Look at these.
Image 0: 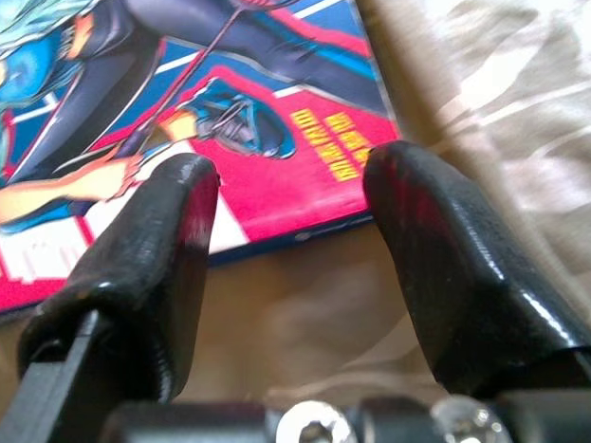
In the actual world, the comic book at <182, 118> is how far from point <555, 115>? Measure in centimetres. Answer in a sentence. The 3D distance between the comic book at <182, 118> and point <555, 115> comes to 11.6 cm.
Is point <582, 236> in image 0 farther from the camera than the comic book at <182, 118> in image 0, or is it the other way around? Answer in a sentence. Comparing how far point <582, 236> in image 0 and the comic book at <182, 118> in image 0 are from the camera, the farther is the comic book at <182, 118> in image 0.
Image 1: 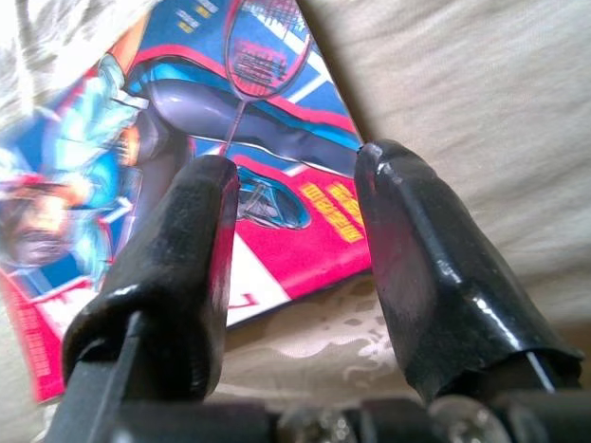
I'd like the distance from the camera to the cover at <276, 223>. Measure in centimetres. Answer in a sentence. The cover at <276, 223> has a depth from the camera of 15.8 cm.
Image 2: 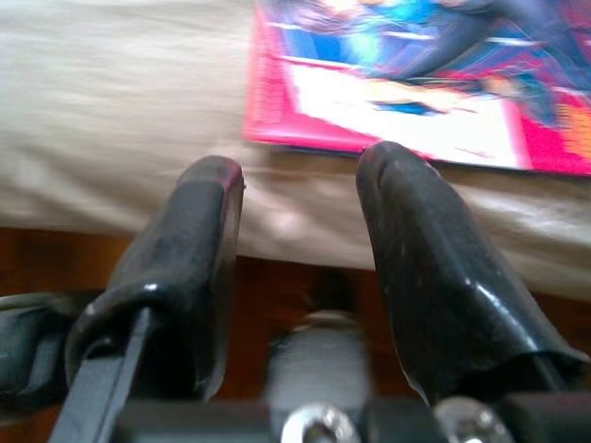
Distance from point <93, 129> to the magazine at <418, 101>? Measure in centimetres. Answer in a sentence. The Euclidean distance from the magazine at <418, 101> to point <93, 129> measures 20.8 cm.
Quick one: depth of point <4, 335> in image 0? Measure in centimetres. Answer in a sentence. The depth of point <4, 335> in image 0 is 12.6 cm.
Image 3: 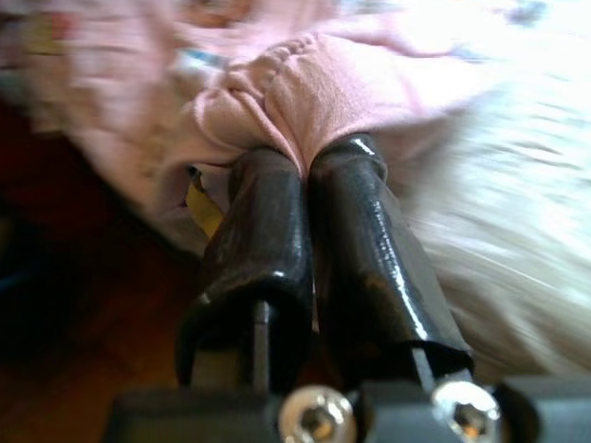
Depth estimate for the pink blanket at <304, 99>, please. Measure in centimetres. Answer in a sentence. The pink blanket at <304, 99> lies at roughly 9.0 cm from the camera.
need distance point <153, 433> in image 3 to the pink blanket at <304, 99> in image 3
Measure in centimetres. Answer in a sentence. The segment joining point <153, 433> in image 3 and the pink blanket at <304, 99> in image 3 has a length of 7.3 cm.
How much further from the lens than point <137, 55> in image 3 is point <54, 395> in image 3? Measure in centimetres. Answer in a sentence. Behind point <137, 55> in image 3, at a greater camera distance, sits point <54, 395> in image 3, by 25.1 cm.
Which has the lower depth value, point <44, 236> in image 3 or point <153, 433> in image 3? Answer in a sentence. In the depth comparison of point <44, 236> in image 3 and point <153, 433> in image 3, the closer one is point <153, 433> in image 3.
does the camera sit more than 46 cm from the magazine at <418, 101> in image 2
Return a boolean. False
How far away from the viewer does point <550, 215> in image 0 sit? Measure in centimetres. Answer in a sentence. Along the camera's viewing axis, point <550, 215> in image 0 is 10.7 cm out.
